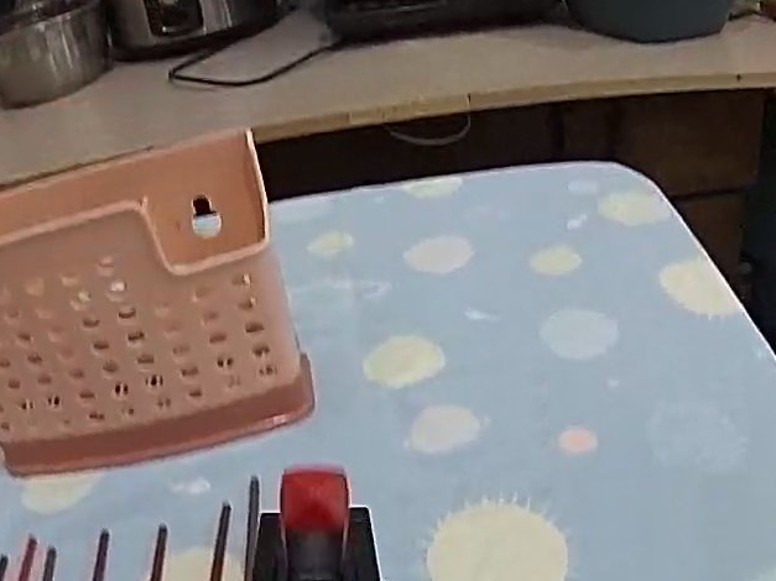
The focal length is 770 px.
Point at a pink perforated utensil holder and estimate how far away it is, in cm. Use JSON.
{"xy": [109, 308], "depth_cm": 36.0}
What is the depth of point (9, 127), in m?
0.89
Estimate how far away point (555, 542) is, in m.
0.32
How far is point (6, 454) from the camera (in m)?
0.42
